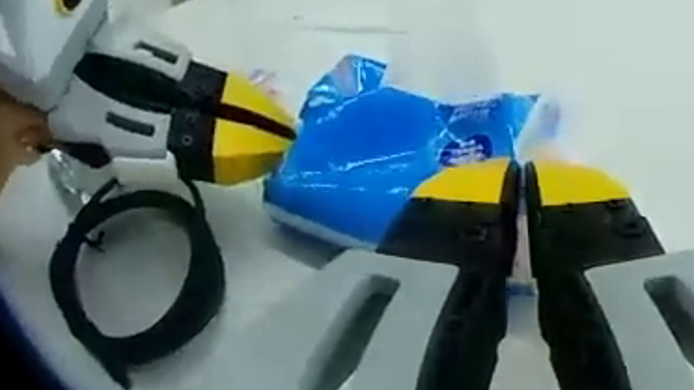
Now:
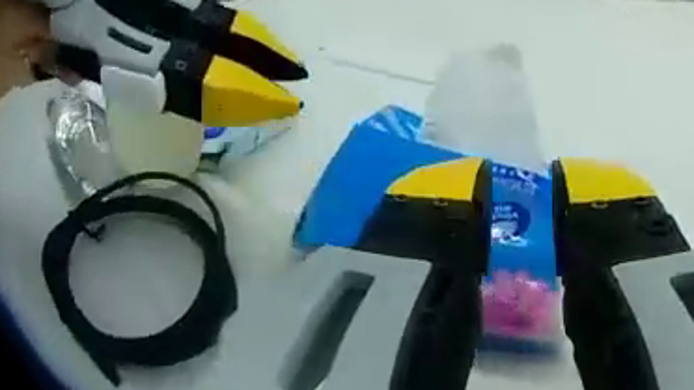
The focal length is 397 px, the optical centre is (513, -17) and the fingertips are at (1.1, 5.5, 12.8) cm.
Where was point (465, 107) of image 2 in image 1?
[432, 52]
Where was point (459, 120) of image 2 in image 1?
[424, 63]
